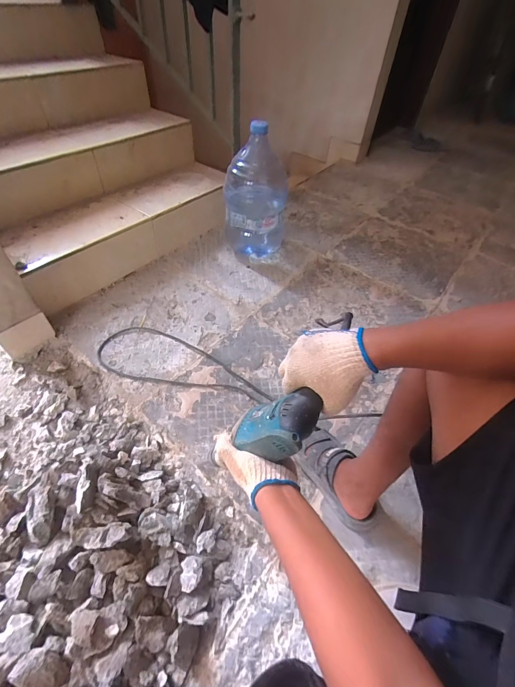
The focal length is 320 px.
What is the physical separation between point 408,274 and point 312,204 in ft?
2.264

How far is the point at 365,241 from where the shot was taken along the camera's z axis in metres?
1.552

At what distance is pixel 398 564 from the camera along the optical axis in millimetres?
672

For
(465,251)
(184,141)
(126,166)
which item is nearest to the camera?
(126,166)

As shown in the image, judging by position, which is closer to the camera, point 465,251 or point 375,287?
point 375,287

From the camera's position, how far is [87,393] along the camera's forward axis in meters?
0.930

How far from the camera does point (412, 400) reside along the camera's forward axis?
52.5 cm

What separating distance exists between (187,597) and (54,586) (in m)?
0.251

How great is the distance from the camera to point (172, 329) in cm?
106.8

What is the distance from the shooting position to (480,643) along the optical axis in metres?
0.301

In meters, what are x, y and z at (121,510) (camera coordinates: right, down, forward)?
(-0.299, 0.367, 0.699)

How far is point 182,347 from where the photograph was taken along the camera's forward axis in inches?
40.33

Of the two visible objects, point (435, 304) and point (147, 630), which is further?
point (435, 304)

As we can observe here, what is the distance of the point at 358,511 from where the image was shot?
67.5cm

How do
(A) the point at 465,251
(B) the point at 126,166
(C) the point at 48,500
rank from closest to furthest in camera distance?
1. (C) the point at 48,500
2. (B) the point at 126,166
3. (A) the point at 465,251

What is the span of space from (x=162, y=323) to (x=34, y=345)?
1.254ft

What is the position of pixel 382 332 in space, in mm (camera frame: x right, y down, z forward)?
(157, -14, 401)

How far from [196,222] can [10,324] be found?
801mm

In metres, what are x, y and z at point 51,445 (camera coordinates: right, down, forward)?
(-0.520, 0.257, 0.803)

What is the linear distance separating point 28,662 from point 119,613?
140mm

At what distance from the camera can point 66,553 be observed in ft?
2.092

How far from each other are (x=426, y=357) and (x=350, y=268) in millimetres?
1079

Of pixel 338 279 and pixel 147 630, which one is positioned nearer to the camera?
pixel 147 630
